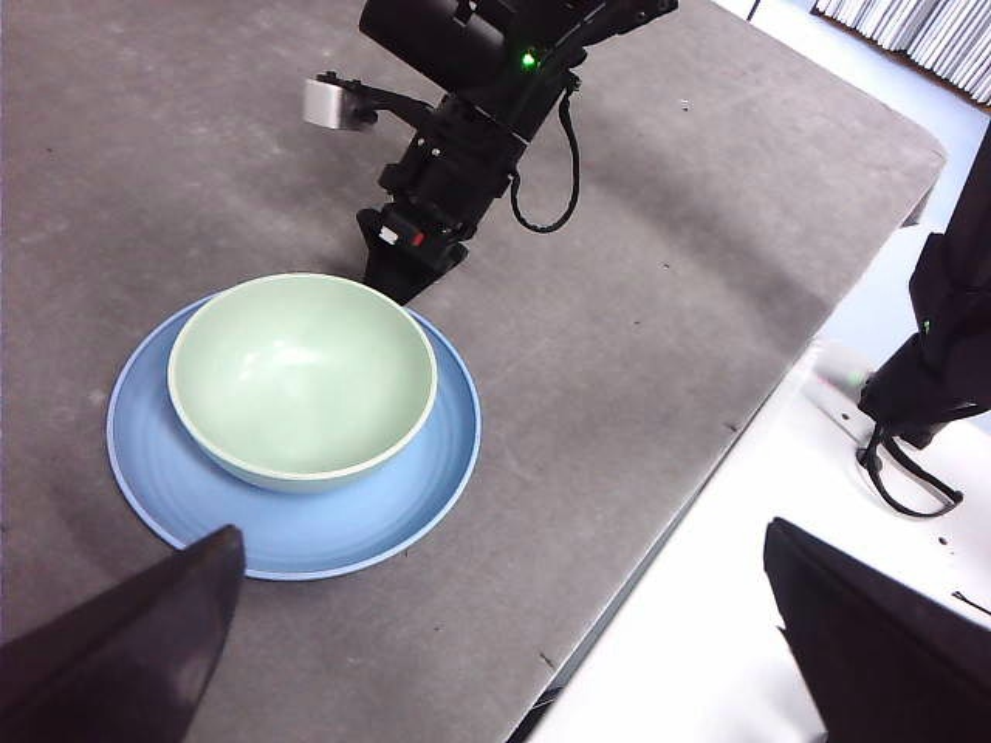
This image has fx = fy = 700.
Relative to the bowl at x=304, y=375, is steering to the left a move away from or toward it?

toward

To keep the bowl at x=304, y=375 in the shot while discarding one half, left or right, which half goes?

right

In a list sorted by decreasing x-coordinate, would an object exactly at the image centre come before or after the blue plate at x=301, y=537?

before

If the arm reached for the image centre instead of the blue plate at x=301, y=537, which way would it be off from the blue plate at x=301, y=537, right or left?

right

